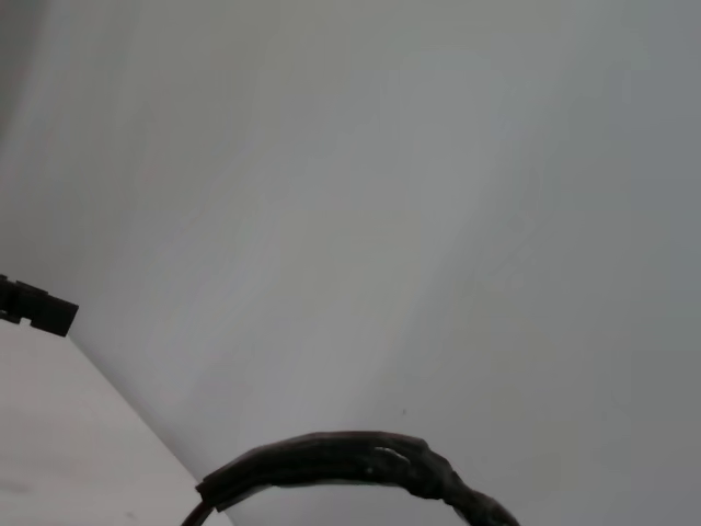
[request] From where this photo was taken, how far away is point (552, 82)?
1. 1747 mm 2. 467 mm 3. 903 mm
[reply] 2.
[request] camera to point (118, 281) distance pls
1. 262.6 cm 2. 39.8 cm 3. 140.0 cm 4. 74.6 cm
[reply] 4.
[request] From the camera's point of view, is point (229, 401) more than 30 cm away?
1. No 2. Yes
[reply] 2.
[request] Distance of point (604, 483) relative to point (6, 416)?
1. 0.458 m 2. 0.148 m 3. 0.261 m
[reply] 1.
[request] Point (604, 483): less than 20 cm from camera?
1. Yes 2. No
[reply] 2.
